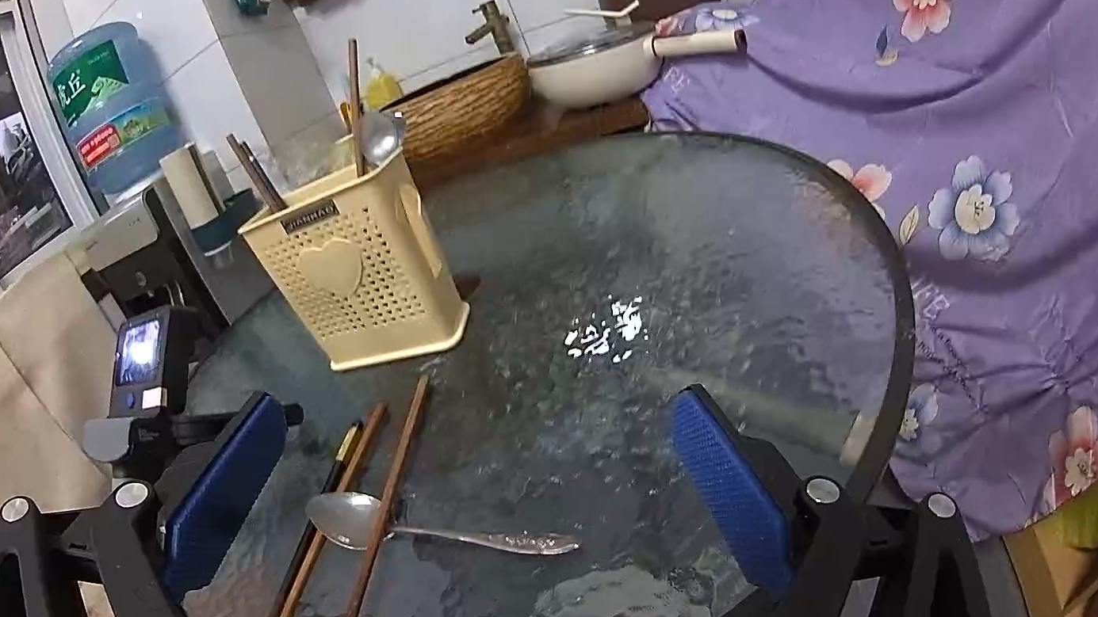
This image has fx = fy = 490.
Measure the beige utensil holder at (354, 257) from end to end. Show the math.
Physical span ≈ 17.0 cm
Edges: (315, 180), (394, 359)
Apparent span = √((394 - 315)² + (359 - 180)²) = 196 px
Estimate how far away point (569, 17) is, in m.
1.184
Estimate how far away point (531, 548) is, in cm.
20.5
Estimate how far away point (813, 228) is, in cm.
32.3
